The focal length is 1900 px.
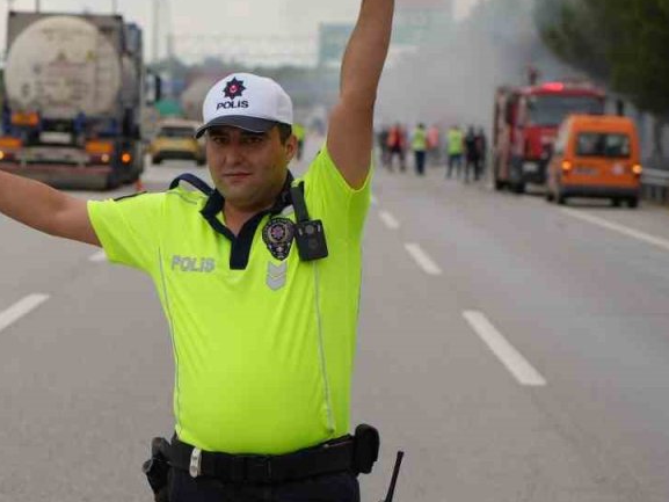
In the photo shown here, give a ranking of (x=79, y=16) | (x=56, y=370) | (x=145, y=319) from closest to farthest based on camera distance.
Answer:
(x=56, y=370) → (x=145, y=319) → (x=79, y=16)

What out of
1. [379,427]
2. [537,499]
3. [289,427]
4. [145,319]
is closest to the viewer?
[289,427]

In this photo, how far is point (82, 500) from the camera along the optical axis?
7.86 m

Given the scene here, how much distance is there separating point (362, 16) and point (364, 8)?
0.08ft

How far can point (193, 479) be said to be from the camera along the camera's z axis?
3992 mm

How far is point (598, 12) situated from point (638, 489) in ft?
213

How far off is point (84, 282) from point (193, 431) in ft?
45.9

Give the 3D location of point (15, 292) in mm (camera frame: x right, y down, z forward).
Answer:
(-2812, 369, 16642)

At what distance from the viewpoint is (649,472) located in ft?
29.0

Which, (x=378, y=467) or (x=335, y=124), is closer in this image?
(x=335, y=124)

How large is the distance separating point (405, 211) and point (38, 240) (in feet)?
39.7

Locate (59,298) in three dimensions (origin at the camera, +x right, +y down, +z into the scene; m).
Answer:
(-2.36, 0.41, 16.26)

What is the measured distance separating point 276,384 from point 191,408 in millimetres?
210

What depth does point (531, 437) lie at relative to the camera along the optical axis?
32.0 feet

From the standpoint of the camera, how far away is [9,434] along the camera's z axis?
9423 mm

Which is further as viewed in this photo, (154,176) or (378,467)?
(154,176)

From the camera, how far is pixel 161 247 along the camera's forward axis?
4146 millimetres

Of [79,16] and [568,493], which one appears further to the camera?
[79,16]

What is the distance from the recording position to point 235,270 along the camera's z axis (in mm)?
3983

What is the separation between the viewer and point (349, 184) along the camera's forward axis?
4065 mm

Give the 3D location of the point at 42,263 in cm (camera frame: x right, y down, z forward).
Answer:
(-308, 13, 1991)

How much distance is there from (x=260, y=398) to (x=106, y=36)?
3660 centimetres

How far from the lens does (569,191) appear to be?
130 ft
